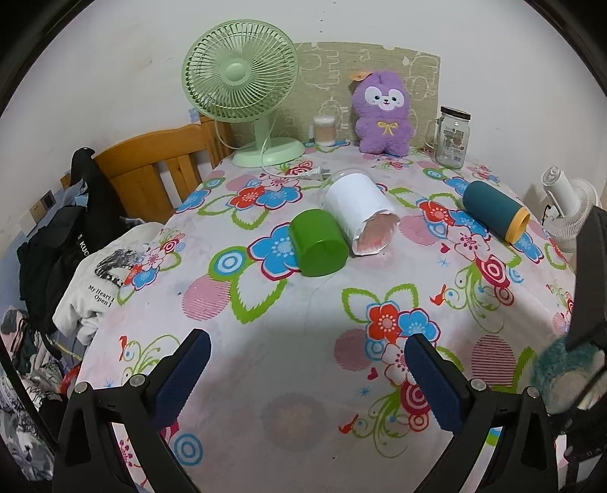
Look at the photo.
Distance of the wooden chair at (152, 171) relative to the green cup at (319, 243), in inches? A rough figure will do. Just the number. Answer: 30
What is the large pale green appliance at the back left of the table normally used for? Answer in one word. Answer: Cooling
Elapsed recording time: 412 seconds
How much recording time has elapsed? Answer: The elapsed recording time is 412 seconds.
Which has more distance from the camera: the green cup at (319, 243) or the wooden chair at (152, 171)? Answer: wooden chair
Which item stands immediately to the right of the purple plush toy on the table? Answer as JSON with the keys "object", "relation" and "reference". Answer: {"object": "glass jar mug", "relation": "next to", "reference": "purple plush toy"}
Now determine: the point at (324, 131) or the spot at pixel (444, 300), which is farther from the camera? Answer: point at (324, 131)
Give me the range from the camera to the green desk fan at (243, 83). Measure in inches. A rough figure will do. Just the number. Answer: 12
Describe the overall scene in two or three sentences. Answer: A table covered with a colourful floral cloth stands against a plain white wall, holding a green fan, a purple plush toy, a glass jar mug and several cylindrical containers. A wooden chair and a pile of clothes are on the left. Two dark gripper fingers reach in from the bottom of the view.
